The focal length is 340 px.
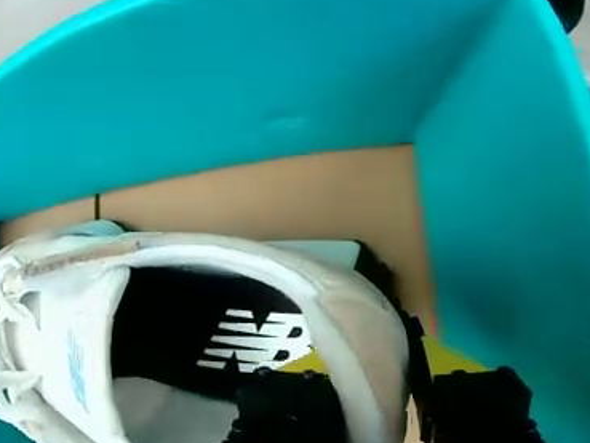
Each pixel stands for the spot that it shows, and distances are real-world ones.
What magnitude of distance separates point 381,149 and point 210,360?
146 millimetres

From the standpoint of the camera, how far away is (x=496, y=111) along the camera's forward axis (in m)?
0.089

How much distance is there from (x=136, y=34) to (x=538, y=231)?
12.7 cm

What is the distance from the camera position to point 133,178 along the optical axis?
0.191 meters

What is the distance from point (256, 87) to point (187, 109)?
3.0 cm

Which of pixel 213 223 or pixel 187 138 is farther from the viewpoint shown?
pixel 213 223

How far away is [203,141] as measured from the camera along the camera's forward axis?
0.157 m

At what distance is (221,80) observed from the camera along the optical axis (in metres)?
0.108

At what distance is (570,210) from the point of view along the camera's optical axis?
6.2 cm

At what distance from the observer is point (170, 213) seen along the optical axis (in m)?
0.198

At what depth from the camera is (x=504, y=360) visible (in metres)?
0.103

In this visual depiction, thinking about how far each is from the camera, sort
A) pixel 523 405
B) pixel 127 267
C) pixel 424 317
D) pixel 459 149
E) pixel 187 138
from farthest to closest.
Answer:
pixel 424 317, pixel 187 138, pixel 459 149, pixel 127 267, pixel 523 405

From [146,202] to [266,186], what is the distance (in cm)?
8.0

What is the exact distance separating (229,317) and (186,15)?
117mm

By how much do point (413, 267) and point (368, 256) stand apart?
27 millimetres

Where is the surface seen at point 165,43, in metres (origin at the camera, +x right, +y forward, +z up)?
(-0.041, 0.083, 0.049)

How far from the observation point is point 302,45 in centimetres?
9.3

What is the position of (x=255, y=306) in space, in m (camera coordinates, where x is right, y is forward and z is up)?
(-0.018, 0.143, -0.036)

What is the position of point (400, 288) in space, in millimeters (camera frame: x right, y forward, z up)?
(58, 179, -38)

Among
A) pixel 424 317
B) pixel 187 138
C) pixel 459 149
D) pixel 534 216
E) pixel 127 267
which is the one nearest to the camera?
pixel 534 216

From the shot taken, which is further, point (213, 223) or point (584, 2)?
point (584, 2)

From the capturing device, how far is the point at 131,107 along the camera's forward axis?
0.114m

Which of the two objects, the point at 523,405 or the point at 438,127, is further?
the point at 438,127
